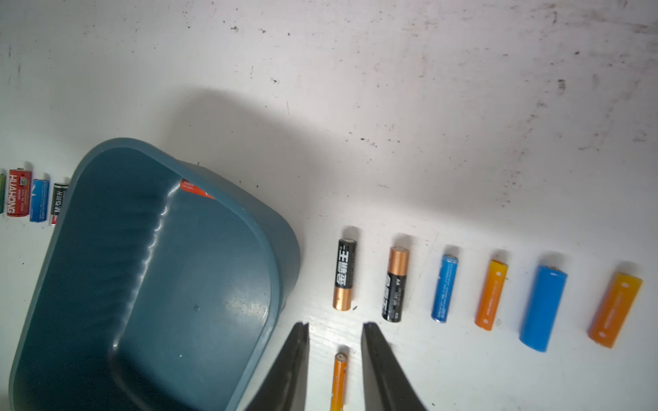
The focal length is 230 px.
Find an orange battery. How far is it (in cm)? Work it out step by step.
Pixel: (494, 281)
Edge pixels: (482, 328), (499, 261)
Apparent span = sqrt((499 - 482)^2 + (328 - 261)^2) = 69 px
Actual span: about 4.3 cm
Depth = focal length * actual span / apparent span = 230 * 4.3 / 69 = 14.3 cm
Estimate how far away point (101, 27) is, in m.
0.22
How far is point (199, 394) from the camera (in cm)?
21.1
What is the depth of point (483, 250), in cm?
16.0
